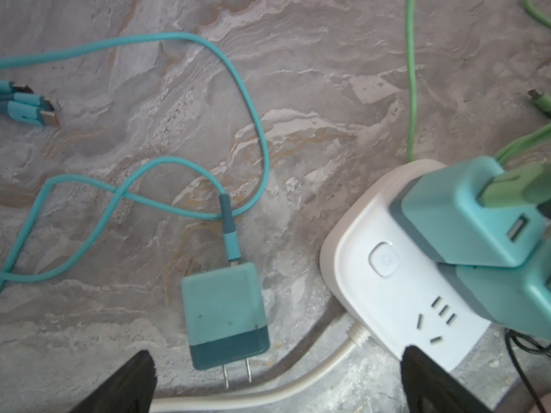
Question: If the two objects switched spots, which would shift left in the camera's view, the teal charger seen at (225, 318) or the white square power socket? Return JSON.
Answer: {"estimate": "the white square power socket"}

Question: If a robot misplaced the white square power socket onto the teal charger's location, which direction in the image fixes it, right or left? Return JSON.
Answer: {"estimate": "right"}

